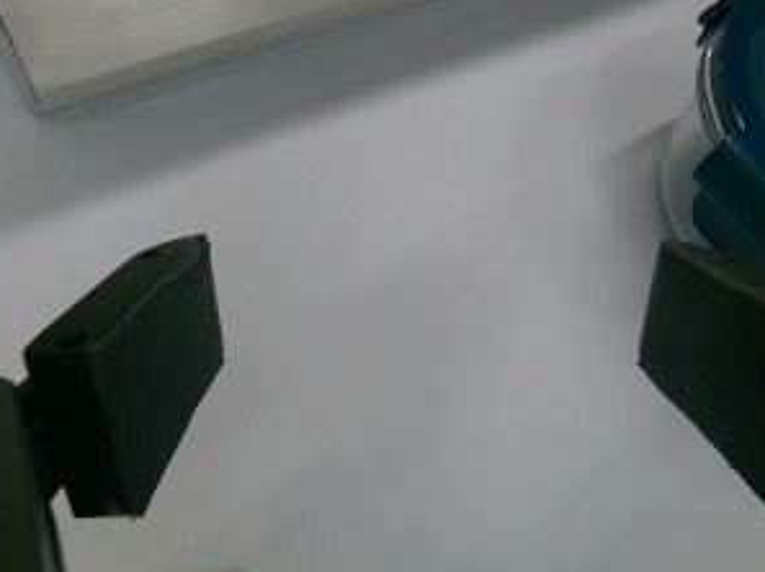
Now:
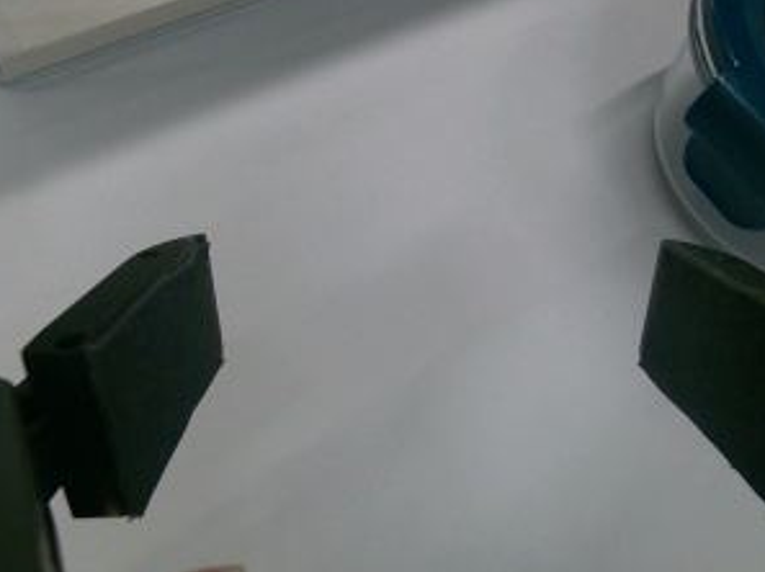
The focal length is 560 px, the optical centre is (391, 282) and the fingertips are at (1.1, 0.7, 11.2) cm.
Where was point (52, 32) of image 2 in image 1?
[91, 67]
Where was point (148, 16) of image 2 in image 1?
[183, 55]
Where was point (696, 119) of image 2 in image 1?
[704, 176]
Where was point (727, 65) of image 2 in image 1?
[734, 127]
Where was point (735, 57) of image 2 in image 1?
[741, 119]
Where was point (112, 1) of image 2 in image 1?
[149, 40]
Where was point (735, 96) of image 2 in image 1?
[741, 156]
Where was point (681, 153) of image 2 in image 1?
[689, 207]
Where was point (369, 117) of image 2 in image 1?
[387, 156]
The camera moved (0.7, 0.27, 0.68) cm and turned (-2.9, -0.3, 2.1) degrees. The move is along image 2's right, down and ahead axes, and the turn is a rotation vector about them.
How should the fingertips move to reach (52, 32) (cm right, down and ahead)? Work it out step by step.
Same point in image 1: (91, 67)
Lens distortion: small
With the camera's turn undone = (91, 67) rotated by (2.9, 0.3, -2.1) degrees = (80, 46)
Shift in x = 80 - 52 = 28 px
Pixels from centre = 80 - 391 = -311 px
Depth = (focal length * move right - pixels from centre * move ahead) / shift = (560 * 0.7 - (-311) * 0.68) / 28 = (392 - (-211.48)) / 28 = 603.48 / 28 = 21.6 cm
Right of the camera ≈ -13.3 cm
Down from the camera ≈ -9.7 cm
From the fingertips = (right, down, depth) - fingertips = (-13.3, -9.7, 21.6) - (1.1, 0.7, 11.2) = (-14.4, -10.4, 10.4) cm
Between the fingers? no
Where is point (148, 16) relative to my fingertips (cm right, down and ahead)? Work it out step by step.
Same point in image 1: (183, 55)
Lens distortion: small
With the camera's turn undone = (183, 55) rotated by (2.9, 0.3, -2.1) degrees = (173, 30)
Shift in x = 173 - 148 = 25 px
Pixels from centre = 173 - 391 = -218 px
Depth = (focal length * move right - pixels from centre * move ahead) / shift = (560 * 0.7 - (-218) * 0.68) / 25 = (392 - (-148.24)) / 25 = 540.24 / 25 = 21.6 cm
Right of the camera ≈ -9.5 cm
Down from the camera ≈ -10.4 cm
From the fingertips = (right, down, depth) - fingertips = (-9.5, -10.4, 21.6) - (1.1, 0.7, 11.2) = (-10.6, -11.1, 10.4) cm
Between the fingers? no
